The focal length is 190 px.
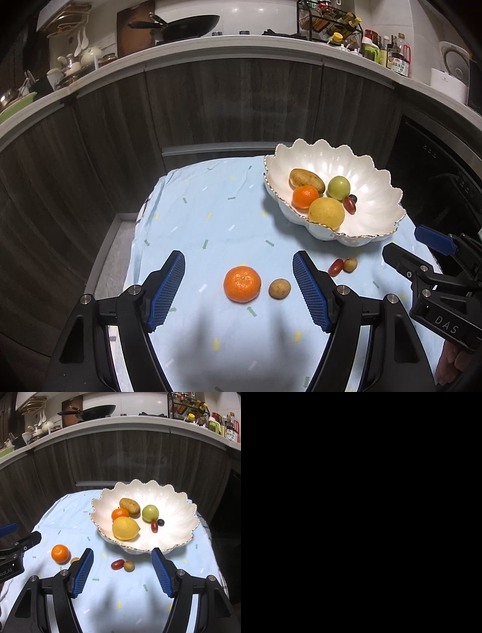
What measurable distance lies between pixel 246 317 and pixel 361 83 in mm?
769

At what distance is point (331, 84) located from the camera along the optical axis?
0.475 m

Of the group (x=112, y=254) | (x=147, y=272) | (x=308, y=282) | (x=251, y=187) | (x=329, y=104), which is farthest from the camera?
(x=112, y=254)

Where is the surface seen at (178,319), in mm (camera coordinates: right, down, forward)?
(-74, 140, 187)

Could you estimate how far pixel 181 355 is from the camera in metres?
0.153

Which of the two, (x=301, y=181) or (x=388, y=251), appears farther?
(x=301, y=181)

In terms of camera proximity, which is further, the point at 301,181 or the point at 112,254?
the point at 112,254

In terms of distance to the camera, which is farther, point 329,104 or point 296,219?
point 329,104

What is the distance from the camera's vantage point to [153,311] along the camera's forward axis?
63mm

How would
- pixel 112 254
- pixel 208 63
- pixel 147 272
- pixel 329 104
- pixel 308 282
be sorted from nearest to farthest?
1. pixel 308 282
2. pixel 147 272
3. pixel 208 63
4. pixel 329 104
5. pixel 112 254

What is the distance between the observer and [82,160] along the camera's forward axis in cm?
57.2

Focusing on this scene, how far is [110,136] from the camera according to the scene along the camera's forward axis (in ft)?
1.882

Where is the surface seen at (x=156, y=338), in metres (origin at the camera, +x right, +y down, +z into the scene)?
(-0.098, 0.160, 0.165)

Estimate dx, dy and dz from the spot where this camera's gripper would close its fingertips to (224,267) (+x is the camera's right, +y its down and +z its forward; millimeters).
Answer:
(-18, 51, 114)

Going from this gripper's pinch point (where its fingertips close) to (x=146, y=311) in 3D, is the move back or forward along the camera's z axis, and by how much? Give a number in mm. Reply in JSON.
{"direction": "back", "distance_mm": 68}

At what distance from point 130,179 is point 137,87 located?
0.409 metres

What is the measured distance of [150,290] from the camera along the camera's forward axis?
0.239 feet

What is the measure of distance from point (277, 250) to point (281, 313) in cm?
9.8

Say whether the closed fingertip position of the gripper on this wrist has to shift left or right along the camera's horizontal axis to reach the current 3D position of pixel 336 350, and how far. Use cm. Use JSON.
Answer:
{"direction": "right", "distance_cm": 3.3}

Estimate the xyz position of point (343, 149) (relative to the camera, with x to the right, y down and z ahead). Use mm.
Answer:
(250, -134, 377)

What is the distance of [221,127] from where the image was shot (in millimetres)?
601

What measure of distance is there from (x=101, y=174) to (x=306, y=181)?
2.825ft

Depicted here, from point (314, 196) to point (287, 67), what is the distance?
1.473ft

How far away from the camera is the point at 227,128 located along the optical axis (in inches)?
23.83

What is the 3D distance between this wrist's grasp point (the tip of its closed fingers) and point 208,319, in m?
0.124

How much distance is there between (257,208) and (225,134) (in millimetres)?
392

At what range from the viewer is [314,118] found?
57.2 centimetres
